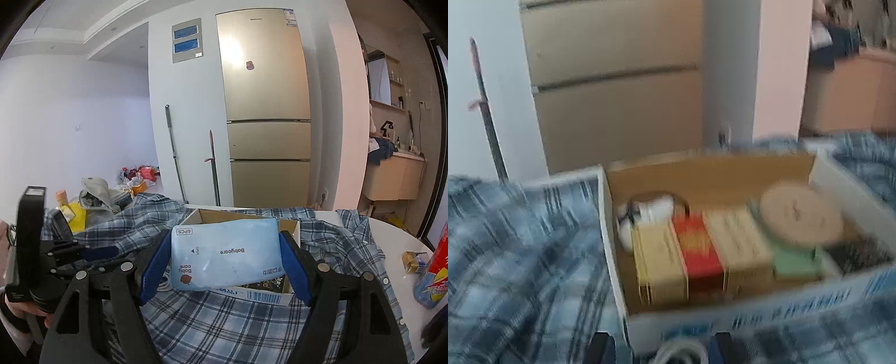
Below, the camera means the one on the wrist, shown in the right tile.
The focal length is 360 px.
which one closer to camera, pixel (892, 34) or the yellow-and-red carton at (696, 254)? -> The yellow-and-red carton at (696, 254).
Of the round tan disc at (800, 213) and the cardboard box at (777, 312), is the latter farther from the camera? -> No.
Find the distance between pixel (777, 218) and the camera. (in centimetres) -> Roughly 29.3 cm.
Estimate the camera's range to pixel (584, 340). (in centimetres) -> Roughly 21.1 cm.
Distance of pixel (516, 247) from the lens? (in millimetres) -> Roughly 289 mm.
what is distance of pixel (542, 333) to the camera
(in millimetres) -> Roughly 217 mm.
